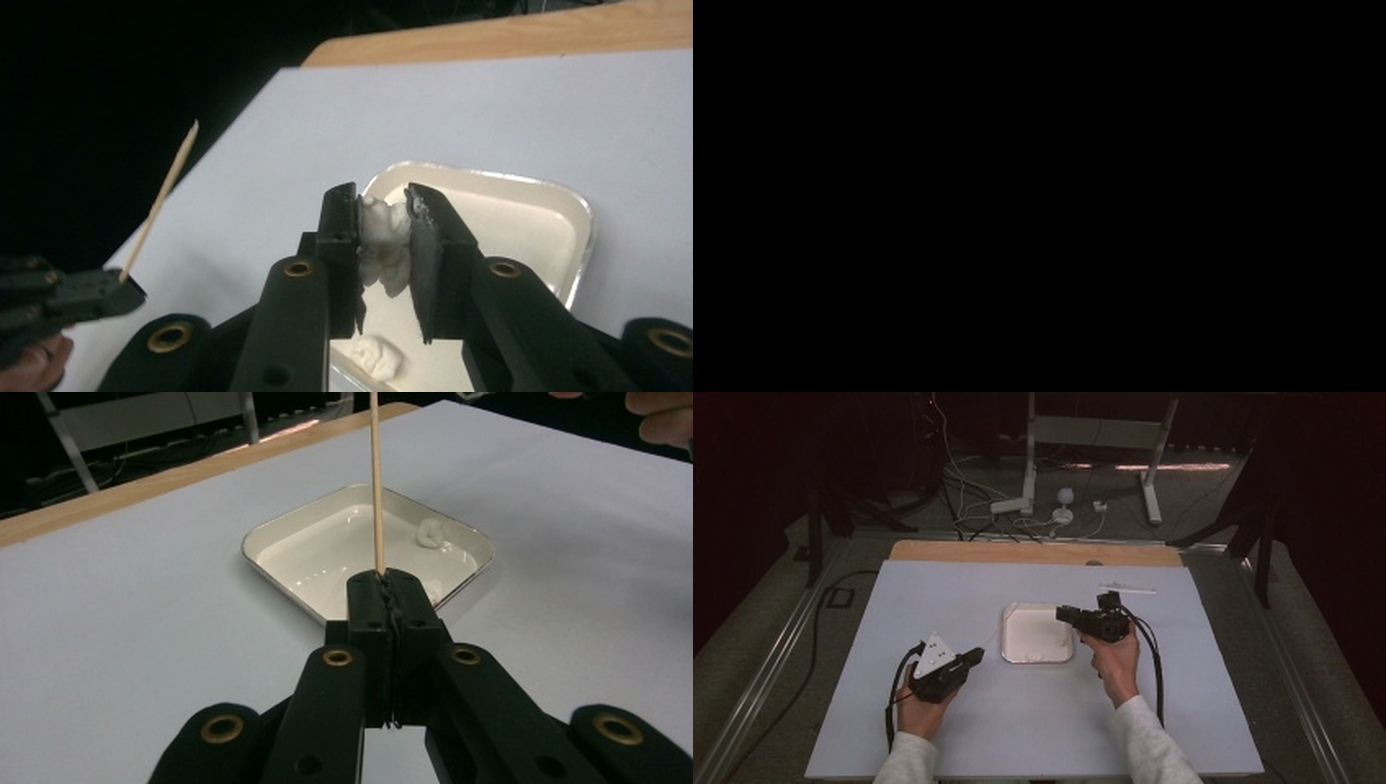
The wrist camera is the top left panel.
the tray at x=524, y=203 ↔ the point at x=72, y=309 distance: 26 centimeters.
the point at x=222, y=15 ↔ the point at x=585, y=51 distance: 95 centimeters.
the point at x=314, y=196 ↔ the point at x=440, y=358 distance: 18 centimeters.
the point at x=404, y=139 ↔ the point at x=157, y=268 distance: 29 centimeters.
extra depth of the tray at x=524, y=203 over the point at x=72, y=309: 3 centimeters.
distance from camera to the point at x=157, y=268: 38 centimeters.
